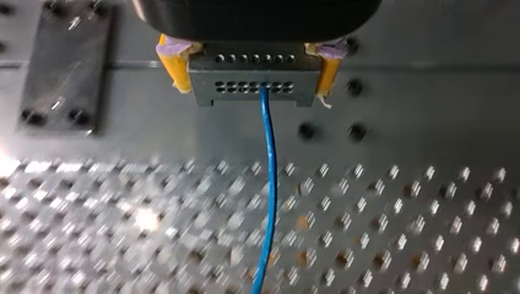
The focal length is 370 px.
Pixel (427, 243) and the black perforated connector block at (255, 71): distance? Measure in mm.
148 mm.
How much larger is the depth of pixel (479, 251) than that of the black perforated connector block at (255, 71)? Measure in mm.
83 mm.
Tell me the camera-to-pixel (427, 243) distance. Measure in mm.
201 mm.
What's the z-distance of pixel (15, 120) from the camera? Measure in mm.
233 mm.
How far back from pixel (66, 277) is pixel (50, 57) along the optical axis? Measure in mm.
36 mm.
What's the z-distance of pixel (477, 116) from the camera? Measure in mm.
220 mm.
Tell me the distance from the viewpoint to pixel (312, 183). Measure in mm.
213 mm.
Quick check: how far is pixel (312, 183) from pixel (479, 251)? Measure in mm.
95 mm.
